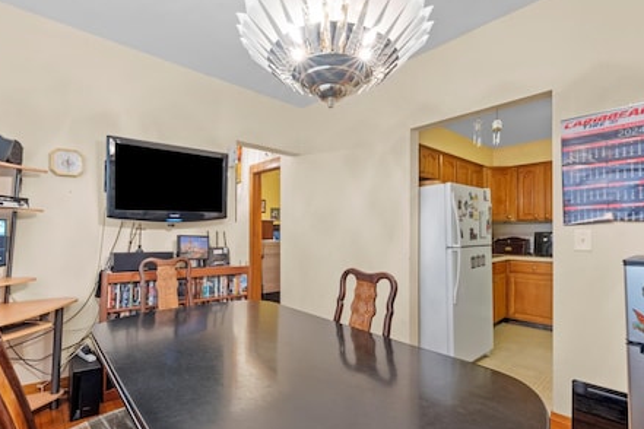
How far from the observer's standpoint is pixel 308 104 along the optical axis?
13.3 feet

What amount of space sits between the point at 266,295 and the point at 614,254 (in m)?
4.78

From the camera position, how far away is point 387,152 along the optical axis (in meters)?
3.25

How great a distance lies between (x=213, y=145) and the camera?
135 inches

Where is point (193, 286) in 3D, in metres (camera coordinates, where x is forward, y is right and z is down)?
(2.94, -1.11, 0.62)

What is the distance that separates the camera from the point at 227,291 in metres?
3.14

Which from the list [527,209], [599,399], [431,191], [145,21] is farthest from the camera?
[527,209]

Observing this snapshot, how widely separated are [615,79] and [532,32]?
60 cm

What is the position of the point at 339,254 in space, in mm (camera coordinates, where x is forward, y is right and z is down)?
(3595, 161, 419)

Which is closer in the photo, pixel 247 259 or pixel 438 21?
pixel 438 21

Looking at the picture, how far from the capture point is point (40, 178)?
8.14 feet

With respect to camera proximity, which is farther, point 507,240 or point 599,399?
point 507,240

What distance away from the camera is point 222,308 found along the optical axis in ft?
6.92

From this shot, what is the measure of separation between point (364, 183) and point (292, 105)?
1.36 metres

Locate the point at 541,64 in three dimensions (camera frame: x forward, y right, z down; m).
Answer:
(2.41, 1.39, -0.95)

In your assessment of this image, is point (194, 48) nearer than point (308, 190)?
Yes

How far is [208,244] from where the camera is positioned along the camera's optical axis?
327 centimetres

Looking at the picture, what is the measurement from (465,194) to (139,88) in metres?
3.00

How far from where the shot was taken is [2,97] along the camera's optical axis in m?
2.34

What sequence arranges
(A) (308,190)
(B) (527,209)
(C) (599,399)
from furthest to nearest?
1. (B) (527,209)
2. (A) (308,190)
3. (C) (599,399)

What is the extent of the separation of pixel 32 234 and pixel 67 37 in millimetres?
1486

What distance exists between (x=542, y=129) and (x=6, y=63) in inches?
205

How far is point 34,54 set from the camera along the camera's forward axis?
2483 millimetres
